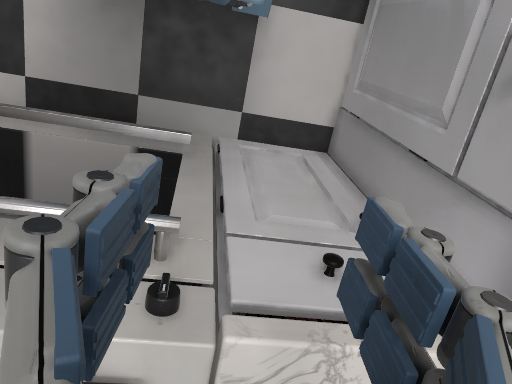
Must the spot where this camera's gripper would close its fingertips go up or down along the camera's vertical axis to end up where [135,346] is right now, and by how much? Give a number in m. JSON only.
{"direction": "down", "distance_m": 0.131}

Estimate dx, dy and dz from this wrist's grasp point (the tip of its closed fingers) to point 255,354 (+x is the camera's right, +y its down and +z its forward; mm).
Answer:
(-1, 141, 252)

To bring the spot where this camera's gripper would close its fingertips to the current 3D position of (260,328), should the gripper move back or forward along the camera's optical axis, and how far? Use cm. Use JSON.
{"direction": "forward", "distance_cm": 26.3}

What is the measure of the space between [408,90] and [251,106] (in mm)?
520

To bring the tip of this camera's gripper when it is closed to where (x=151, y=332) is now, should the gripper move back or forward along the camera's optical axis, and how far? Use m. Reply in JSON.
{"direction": "forward", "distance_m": 0.259}

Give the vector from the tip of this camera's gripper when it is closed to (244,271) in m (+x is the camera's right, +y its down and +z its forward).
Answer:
(-0.015, 0.084, 0.384)

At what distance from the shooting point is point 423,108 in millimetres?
737

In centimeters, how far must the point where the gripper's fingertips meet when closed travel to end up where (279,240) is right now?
49.8

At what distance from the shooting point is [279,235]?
0.646 metres

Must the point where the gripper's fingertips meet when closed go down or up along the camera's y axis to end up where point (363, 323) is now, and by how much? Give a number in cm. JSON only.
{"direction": "down", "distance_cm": 2.6}

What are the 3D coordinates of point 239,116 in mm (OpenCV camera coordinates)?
(-50, -228, 1211)

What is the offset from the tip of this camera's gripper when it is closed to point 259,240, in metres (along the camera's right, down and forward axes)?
(0.005, 0.054, 0.471)

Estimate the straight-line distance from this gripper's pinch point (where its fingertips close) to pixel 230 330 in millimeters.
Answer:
279

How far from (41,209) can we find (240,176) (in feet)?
1.509

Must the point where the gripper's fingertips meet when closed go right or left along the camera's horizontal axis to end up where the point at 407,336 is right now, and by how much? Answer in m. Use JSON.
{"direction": "right", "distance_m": 0.047}

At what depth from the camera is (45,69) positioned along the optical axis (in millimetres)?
1105

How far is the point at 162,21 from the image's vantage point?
3.573ft

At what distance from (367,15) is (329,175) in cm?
44.0

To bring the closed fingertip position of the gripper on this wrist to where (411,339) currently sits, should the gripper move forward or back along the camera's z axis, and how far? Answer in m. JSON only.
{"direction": "back", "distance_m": 0.023}

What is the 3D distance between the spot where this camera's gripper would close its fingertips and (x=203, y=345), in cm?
29.5
